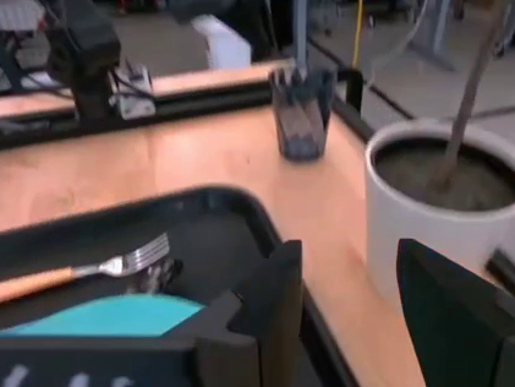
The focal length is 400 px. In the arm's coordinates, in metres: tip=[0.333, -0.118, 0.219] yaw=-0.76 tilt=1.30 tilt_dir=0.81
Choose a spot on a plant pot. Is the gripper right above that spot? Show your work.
Plant pot: pixel (449, 214)
Where the gripper would land: below the picture
Gap right in the picture: about 0.083 m
Gap up in the picture: about 0.125 m
Picture right, in the arm's axes = (cos(yaw), sin(yaw)) = (cos(-0.76), sin(-0.76)) = (0.725, -0.689)
Picture up, in the arm's axes = (-sin(yaw), cos(yaw)) = (0.689, 0.725)
Move = gap right * picture right + gap up * picture up = 0.083 * (0.725, -0.689) + 0.125 * (0.689, 0.725) = (0.146, 0.033) m
Target = tip + move = (0.333, -0.118) + (0.146, 0.033) = (0.479, -0.085) m
Length of the move = sqrt(0.146^2 + 0.033^2) = 0.150 m
Lined up (within 0.02 m)? 0.150 >= 0.02, so no
